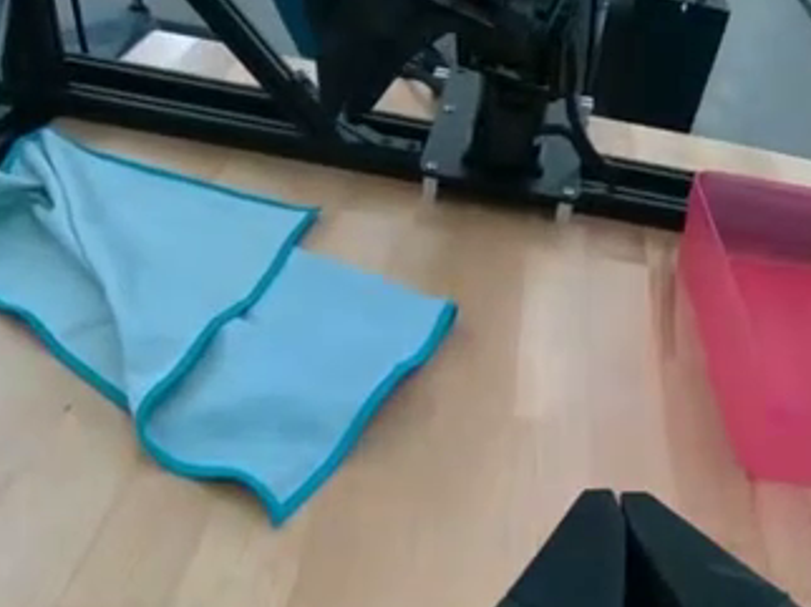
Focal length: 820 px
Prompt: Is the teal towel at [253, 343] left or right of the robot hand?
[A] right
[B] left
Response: [B]

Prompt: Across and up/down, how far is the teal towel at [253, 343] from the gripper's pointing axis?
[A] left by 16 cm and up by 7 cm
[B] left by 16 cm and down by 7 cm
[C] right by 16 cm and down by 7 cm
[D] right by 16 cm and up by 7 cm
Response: [B]

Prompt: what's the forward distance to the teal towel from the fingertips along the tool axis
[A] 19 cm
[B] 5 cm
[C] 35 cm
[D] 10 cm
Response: [C]

